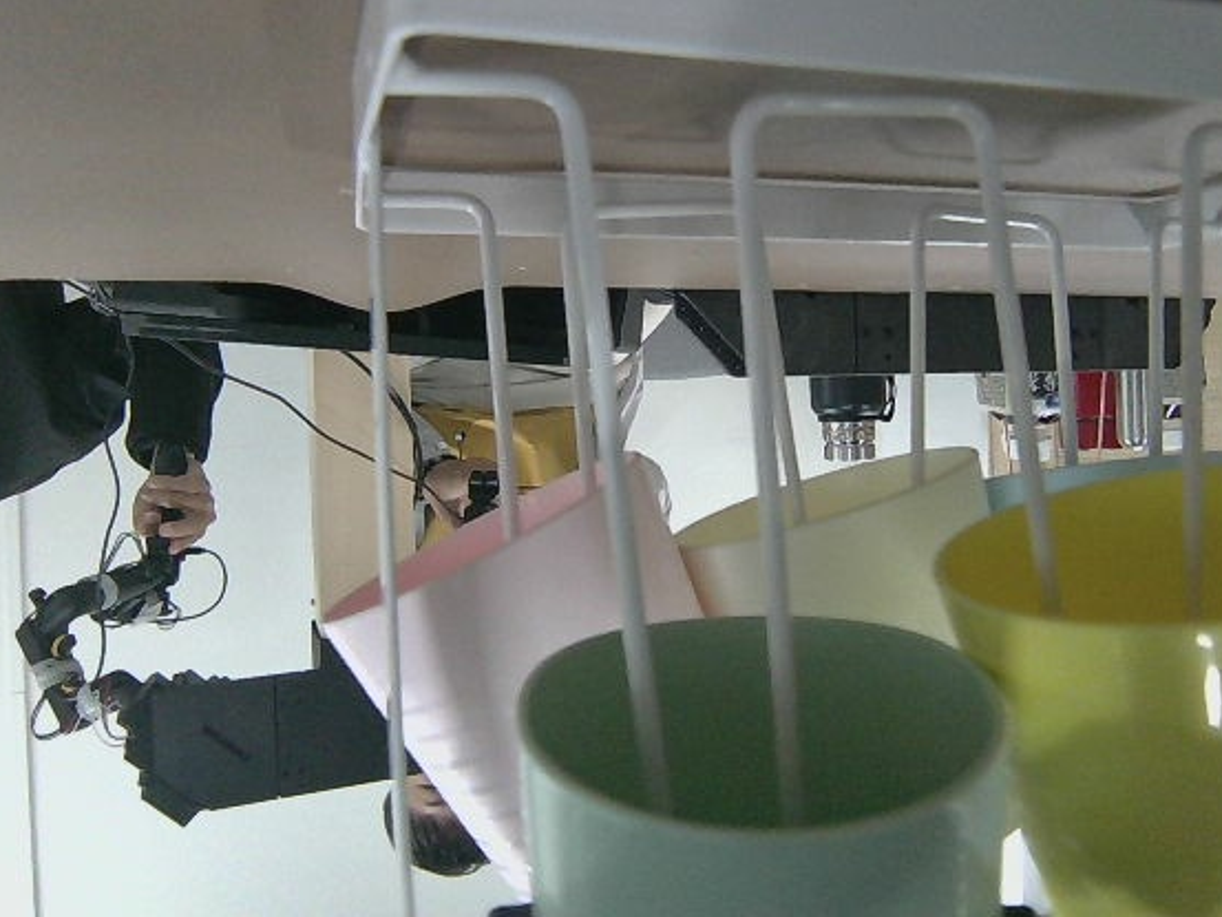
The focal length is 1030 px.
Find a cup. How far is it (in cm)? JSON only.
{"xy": [896, 838], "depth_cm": 11.3}
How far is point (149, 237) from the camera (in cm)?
32.1
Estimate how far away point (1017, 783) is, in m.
0.15
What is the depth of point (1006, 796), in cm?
12.7
